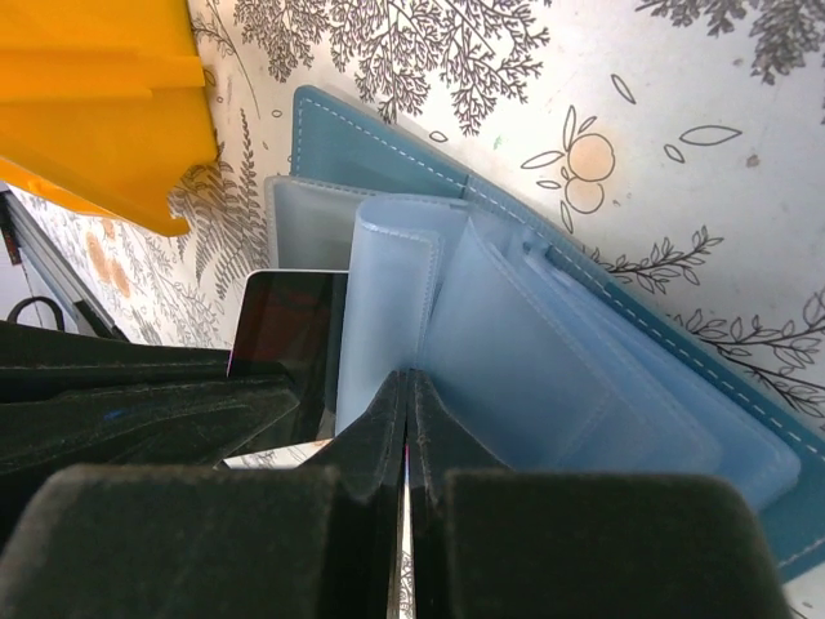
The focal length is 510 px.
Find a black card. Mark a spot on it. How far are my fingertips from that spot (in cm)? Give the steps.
Where the fingertips would meet: pixel (408, 382), depth ≈ 14.9 cm
Black card: pixel (290, 333), depth ≈ 14.0 cm
Forward = object depth - fingertip depth = 14.0 - 14.9 = -0.9 cm
Right of the fingertips ≈ -3.2 cm
Down from the fingertips ≈ -1.5 cm
Straight-line distance = √(forward² + right² + down²) = √((-0.9)² + (-3.2)² + (-1.5)²) = 3.6 cm
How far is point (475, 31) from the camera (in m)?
0.112
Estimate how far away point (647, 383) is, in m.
0.099
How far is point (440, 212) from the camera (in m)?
0.122
